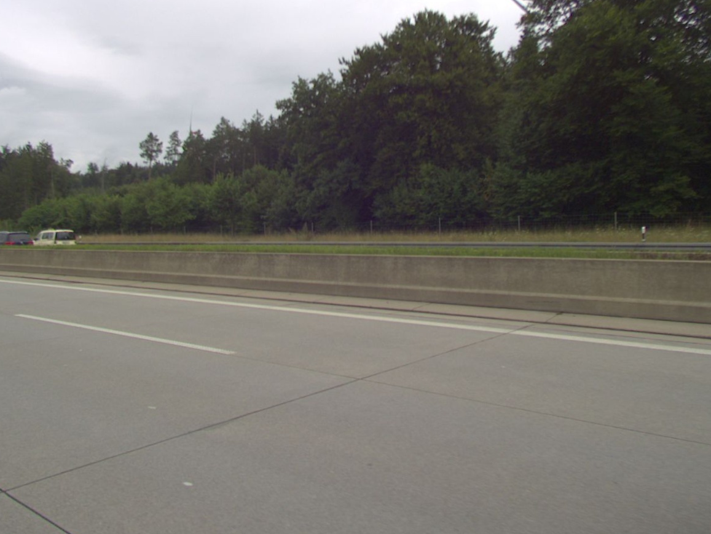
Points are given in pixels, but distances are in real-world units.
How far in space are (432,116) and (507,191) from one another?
11.1 metres

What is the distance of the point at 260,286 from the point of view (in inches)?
608

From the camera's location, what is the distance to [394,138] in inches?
2199

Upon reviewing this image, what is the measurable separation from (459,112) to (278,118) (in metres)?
21.0

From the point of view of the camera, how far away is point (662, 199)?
139ft

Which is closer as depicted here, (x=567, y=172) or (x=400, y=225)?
(x=567, y=172)

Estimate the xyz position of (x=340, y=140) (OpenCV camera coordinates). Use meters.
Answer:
(-1.67, -13.39, 66.09)

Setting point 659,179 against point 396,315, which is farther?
point 659,179

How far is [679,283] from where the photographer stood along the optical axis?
9863 mm

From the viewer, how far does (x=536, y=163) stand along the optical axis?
157ft

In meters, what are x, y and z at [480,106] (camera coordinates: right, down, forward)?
(11.42, -14.34, 56.52)

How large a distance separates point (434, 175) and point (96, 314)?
43.4m

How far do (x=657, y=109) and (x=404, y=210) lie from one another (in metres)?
20.9

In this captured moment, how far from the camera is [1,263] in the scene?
25.0 m

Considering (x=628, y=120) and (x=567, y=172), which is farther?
(x=567, y=172)

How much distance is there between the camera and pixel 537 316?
1067 centimetres

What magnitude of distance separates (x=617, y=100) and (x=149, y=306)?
43.7 m

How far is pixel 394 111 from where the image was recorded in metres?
56.6

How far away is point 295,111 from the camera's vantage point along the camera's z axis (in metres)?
64.8

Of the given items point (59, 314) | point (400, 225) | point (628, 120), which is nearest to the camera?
point (59, 314)

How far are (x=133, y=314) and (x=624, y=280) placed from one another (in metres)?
8.69

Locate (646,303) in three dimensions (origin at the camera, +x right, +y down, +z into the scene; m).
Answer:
(4.57, 0.54, 10.12)

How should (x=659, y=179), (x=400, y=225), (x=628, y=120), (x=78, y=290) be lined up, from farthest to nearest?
(x=400, y=225), (x=659, y=179), (x=628, y=120), (x=78, y=290)
